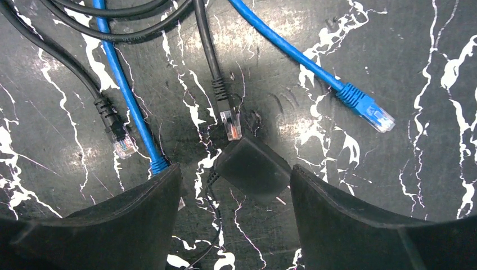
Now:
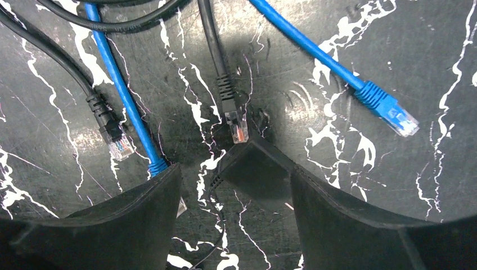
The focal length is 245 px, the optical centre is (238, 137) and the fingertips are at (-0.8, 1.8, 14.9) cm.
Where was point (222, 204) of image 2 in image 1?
[218, 202]
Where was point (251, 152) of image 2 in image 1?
[244, 148]
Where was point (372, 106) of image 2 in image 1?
[352, 104]
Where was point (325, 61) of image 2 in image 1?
[309, 65]
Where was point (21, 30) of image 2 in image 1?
[39, 41]
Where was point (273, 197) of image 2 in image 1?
[266, 191]
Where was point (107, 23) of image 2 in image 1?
[115, 34]
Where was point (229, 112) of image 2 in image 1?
[223, 112]
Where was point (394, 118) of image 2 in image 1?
[372, 115]
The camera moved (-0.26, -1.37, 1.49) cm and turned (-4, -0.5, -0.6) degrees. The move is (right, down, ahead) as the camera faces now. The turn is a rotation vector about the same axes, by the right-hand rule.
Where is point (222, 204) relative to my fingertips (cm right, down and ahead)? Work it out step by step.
In image 1: (218, 202)
Lens distortion: small
With the camera's turn undone = (218, 202) rotated by (4, 0.5, 0.6) degrees = (220, 184)
Shift in y = 184 - 204 = -20 px
Pixels from centre = 184 - 137 = 47 px
Depth = (focal length * move down - pixels from centre * move ahead) / shift = (245 * (-1.37) - 47 * 1.49) / (-20) = (-335.65 - 70.03) / (-20) = -405.68 / (-20) = 20.3 cm
Right of the camera = (x - centre x) * depth / focal length = (222 - 238) * 20.3 / 245 = -1.3 cm
Down from the camera = (y - centre y) * depth / focal length = (204 - 137) * 20.3 / 245 = 5.6 cm
From the fingertips = (right, down, depth) - fingertips = (-1.3, 5.6, 20.3) - (-0.8, 1.8, 14.9) = (-0.5, 3.8, 5.4) cm
Between the fingers? no
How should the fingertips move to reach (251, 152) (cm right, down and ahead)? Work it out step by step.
In image 1: (244, 148)
Lens distortion: small
With the camera's turn undone = (244, 148) rotated by (4, 0.5, 0.6) degrees = (246, 131)
Shift in y = 131 - 152 = -21 px
Pixels from centre = 131 - 137 = -6 px
Depth = (focal length * move down - pixels from centre * move ahead) / shift = (245 * (-1.37) - (-6) * 1.49) / (-21) = (-335.65 - (-8.94)) / (-21) = -326.71 / (-21) = 15.6 cm
Right of the camera = (x - centre x) * depth / focal length = (251 - 238) * 15.6 / 245 = 0.8 cm
Down from the camera = (y - centre y) * depth / focal length = (152 - 137) * 15.6 / 245 = 1.0 cm
From the fingertips = (right, down, depth) - fingertips = (0.8, 1.0, 15.6) - (-0.8, 1.8, 14.9) = (1.6, -0.8, 0.7) cm
Between the fingers? maybe
